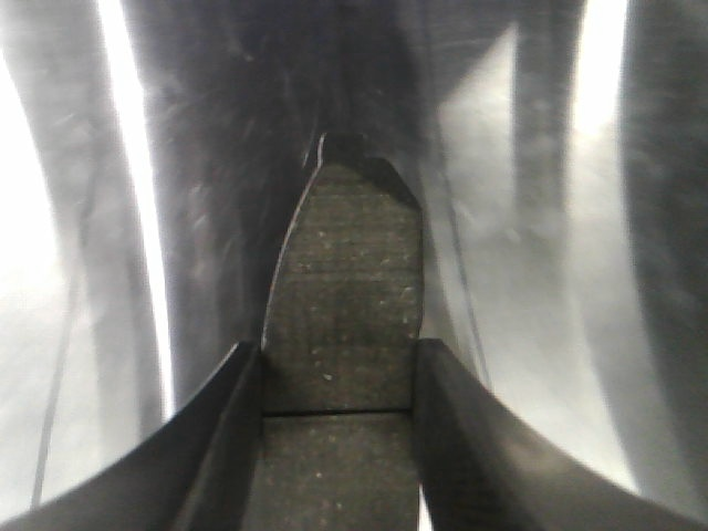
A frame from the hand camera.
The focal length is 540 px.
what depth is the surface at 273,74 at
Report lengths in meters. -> roughly 0.168 meters
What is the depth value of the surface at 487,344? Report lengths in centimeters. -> roughly 16.1 centimeters
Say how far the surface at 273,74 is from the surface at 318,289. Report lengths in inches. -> roughly 3.3 inches
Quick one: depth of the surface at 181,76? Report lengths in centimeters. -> roughly 14.9 centimeters
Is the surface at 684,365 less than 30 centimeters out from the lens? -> yes
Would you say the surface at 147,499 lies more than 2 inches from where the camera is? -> yes
